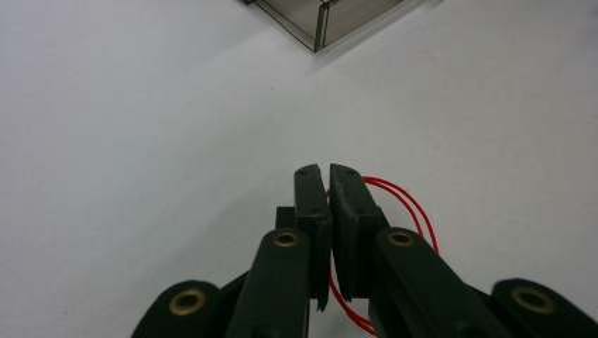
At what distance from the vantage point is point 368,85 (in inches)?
6.95

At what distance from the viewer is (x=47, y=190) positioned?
14.1cm

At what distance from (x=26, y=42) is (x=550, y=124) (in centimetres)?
31.1

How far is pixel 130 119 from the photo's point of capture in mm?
162

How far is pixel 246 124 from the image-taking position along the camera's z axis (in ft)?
0.53

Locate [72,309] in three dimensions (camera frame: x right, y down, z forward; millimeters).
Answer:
(-87, 54, 117)

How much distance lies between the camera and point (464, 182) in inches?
5.76

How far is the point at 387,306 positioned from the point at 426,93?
0.457 feet

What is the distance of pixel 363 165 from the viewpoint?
0.15 m

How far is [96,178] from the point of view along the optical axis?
14.5cm

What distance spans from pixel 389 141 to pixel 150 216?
120 mm

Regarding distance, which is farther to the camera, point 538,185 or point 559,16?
point 559,16

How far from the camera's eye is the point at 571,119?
167 millimetres

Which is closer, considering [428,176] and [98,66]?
[428,176]

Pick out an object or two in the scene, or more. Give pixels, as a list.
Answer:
- red band (416, 203)

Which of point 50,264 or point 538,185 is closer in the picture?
point 50,264

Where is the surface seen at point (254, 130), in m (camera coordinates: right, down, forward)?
(-0.023, -0.020, 0.160)

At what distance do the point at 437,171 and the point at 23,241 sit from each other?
0.19 metres
